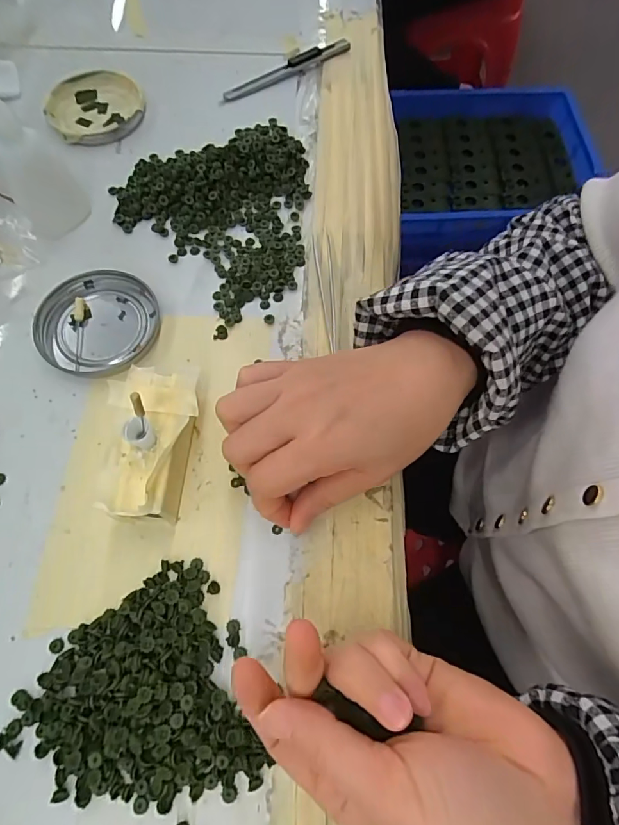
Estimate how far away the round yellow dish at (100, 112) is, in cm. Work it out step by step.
Edge pixels: (43, 108), (145, 108)
True span across the line of sight ≈ 8.7 cm
Span in pixels = 145 − 43 = 102 px
Focal length ≈ 460 px
Distance from the camera = focal length × true span / span in pixels = 460 × 8.7 / 102 = 39.2 cm
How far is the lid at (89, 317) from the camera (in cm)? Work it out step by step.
Edge pixels: (32, 323), (161, 323)
True span across the line of sight ≈ 8.7 cm
Span in pixels = 161 − 32 = 129 px
Distance from the camera = focal length × true span / span in pixels = 460 × 8.7 / 129 = 31.0 cm
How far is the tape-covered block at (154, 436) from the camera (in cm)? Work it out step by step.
Edge pixels: (152, 368), (134, 517)
True span across the line of sight ≈ 8.6 cm
Span in pixels = √((152 − 134)² + (517 − 368)²) = 150 px
Distance from the camera = focal length × true span / span in pixels = 460 × 8.6 / 150 = 26.4 cm
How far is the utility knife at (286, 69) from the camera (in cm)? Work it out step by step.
Edge pixels: (223, 102), (347, 40)
True span across the line of sight ≈ 12.3 cm
Span in pixels = √((347 − 223)² + (102 − 40)²) = 139 px
Distance from the camera = focal length × true span / span in pixels = 460 × 12.3 / 139 = 40.7 cm
